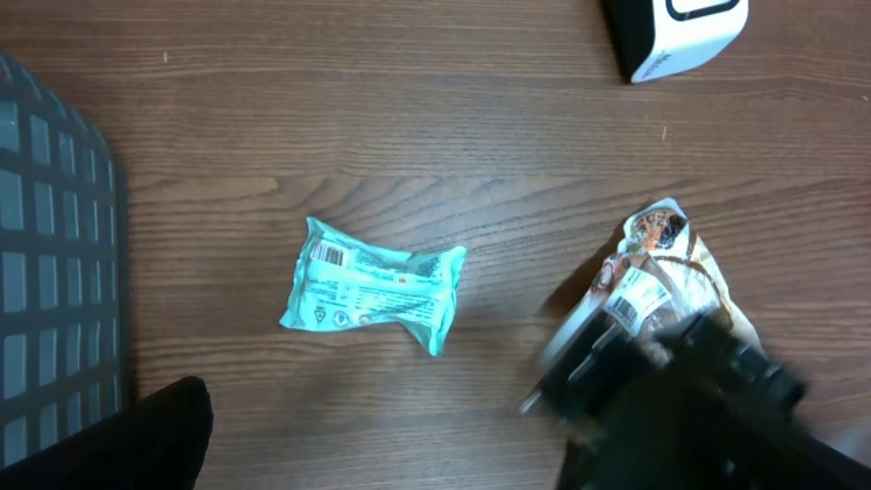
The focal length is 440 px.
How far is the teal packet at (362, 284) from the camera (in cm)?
33.0
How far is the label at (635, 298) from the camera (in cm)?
34.0
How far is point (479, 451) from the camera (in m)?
0.361
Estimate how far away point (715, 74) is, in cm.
42.3
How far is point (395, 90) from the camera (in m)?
0.372
